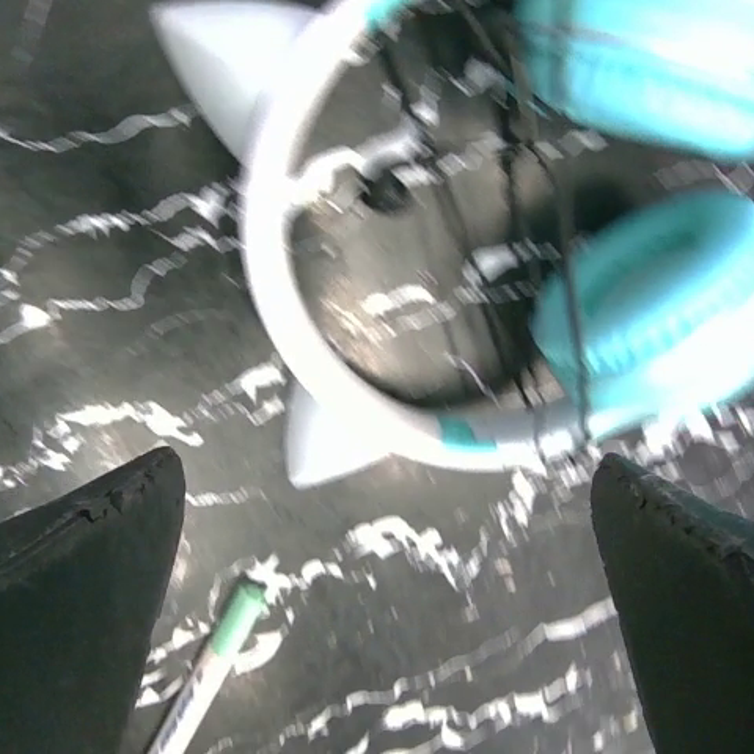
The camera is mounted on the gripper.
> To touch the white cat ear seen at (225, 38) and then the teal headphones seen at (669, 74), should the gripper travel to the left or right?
right
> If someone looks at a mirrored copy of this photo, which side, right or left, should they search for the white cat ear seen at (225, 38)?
right
